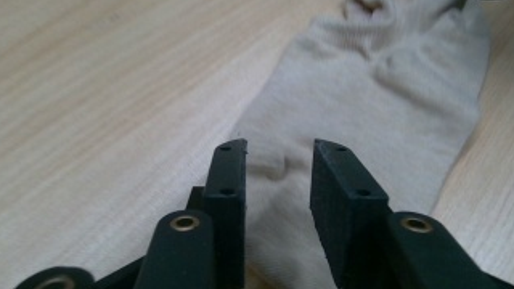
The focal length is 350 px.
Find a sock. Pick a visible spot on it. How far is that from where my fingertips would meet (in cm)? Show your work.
Where the fingertips would meet: pixel (275, 172), depth ≈ 11.4 cm
Sock: pixel (371, 89), depth ≈ 15.6 cm
Forward = object depth - fingertip depth = 15.6 - 11.4 = 4.2 cm
Right of the fingertips ≈ 4.7 cm
Down from the fingertips ≈ -3.5 cm
Total distance = √(forward² + right² + down²) = √(4.2² + 4.7² + (-3.5)²) = 7.2 cm
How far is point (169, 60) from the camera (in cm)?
16.3
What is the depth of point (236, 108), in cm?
15.1
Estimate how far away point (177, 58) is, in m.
0.16
